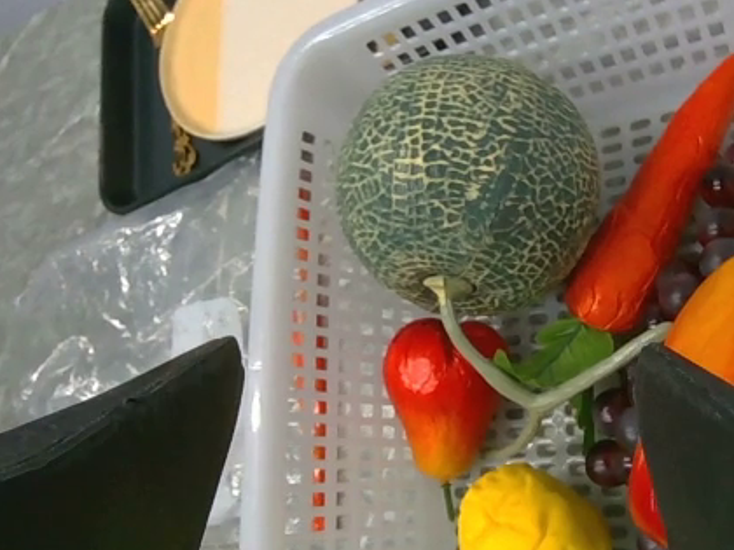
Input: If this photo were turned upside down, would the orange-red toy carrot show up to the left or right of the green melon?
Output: left
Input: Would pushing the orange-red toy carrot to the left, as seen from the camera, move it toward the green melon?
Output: yes
